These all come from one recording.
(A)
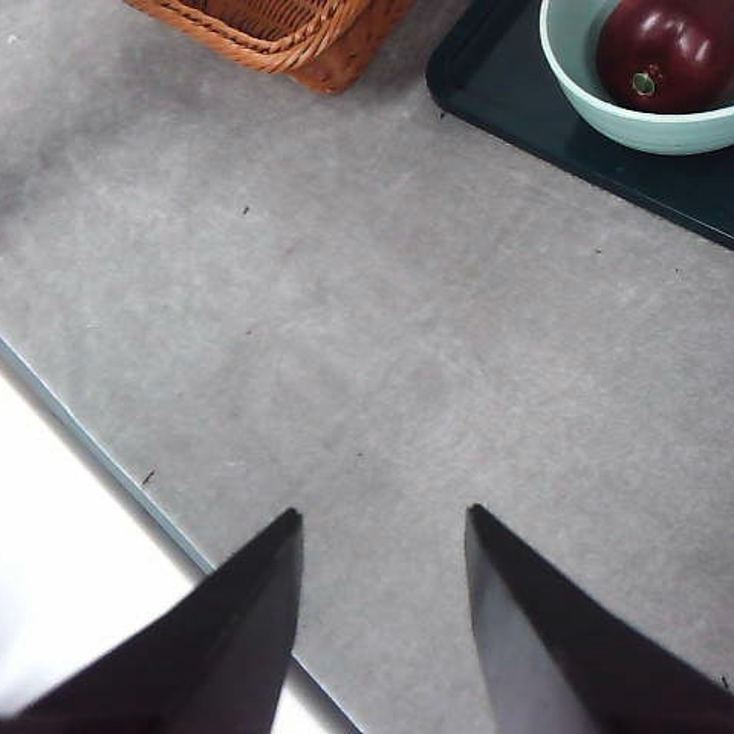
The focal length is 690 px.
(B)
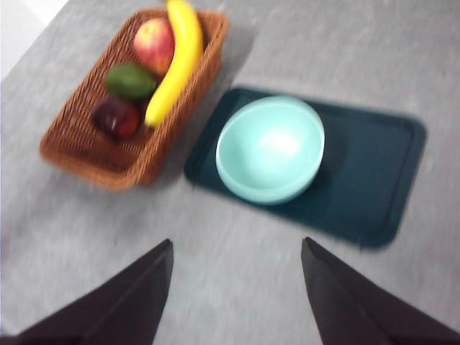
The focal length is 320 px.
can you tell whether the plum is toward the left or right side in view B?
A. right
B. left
B
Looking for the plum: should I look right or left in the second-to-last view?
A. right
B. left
A
